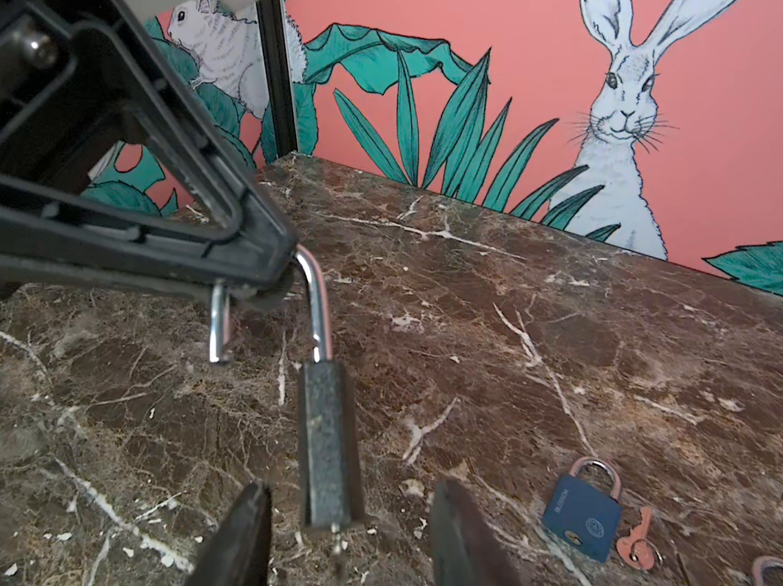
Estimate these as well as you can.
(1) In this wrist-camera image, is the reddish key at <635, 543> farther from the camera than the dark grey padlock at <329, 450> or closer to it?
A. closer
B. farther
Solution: B. farther
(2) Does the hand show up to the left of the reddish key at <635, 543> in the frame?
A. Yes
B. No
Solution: A. Yes
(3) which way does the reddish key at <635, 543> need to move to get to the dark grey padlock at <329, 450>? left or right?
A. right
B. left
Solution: B. left
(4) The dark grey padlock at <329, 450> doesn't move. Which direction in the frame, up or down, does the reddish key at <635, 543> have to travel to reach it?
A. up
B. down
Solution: A. up
